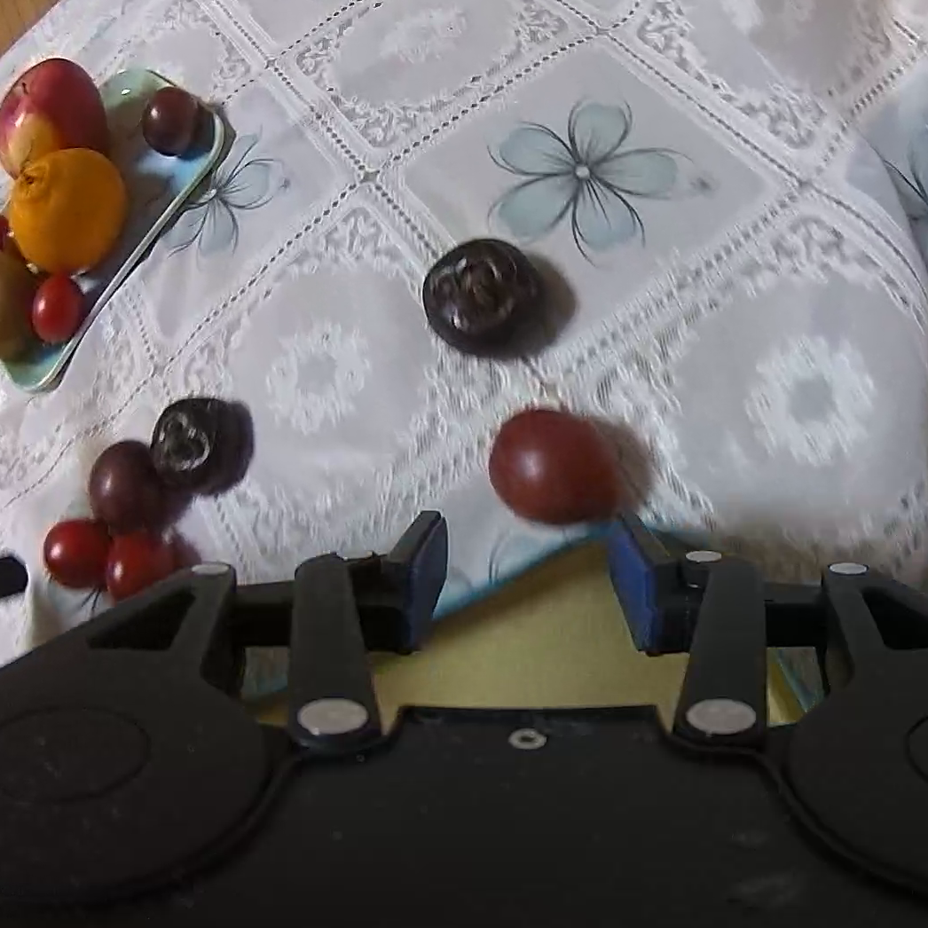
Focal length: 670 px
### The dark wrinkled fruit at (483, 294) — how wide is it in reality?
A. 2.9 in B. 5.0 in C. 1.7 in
C. 1.7 in

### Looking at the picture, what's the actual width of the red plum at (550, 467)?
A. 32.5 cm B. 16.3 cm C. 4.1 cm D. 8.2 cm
C. 4.1 cm

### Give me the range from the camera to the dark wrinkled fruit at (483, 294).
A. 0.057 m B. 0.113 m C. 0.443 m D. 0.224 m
D. 0.224 m

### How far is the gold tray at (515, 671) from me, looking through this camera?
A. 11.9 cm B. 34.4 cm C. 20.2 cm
C. 20.2 cm

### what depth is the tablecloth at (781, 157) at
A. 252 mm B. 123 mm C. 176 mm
A. 252 mm

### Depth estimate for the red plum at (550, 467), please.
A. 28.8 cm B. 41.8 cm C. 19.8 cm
C. 19.8 cm

